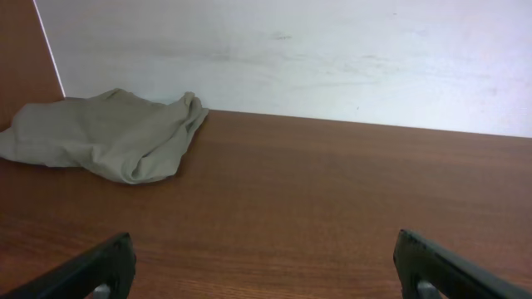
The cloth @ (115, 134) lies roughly 43.5 centimetres from the fingertips.
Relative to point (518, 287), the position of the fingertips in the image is higher.
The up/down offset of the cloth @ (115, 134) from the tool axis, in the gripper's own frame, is 9.9 centimetres down.
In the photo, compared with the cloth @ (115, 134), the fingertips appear lower.
